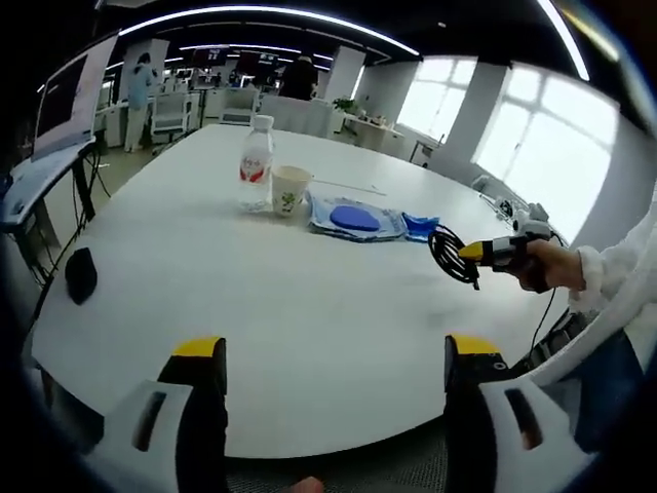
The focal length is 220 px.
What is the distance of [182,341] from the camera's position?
173mm

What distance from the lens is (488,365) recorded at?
66 millimetres

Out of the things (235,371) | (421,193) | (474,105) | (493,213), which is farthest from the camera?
(474,105)

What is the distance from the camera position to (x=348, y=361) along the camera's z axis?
22.1cm

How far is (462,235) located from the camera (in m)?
0.600

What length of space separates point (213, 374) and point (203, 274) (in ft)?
0.711

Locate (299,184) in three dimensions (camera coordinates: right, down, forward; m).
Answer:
(-0.062, -0.101, 0.355)

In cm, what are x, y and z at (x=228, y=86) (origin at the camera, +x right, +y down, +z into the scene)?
(-168.2, -246.7, 241.6)

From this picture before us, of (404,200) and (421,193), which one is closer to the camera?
(404,200)

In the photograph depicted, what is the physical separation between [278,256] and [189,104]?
12.209ft

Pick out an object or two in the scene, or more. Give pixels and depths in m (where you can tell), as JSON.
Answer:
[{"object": "clear water bottle", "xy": [256, 162]}, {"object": "paper cup", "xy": [288, 189], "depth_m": 0.357}, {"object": "flat blue packet", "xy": [354, 219], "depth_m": 0.442}, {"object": "white table", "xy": [257, 297], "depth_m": 0.252}, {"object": "coiled black cable", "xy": [450, 254]}]

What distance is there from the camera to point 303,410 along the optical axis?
0.164m

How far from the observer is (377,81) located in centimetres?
475.1

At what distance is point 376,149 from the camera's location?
10.979ft

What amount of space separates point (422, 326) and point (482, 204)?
119.6cm

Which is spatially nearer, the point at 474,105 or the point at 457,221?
the point at 457,221

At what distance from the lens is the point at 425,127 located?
328.6 centimetres

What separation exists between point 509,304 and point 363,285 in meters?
0.407
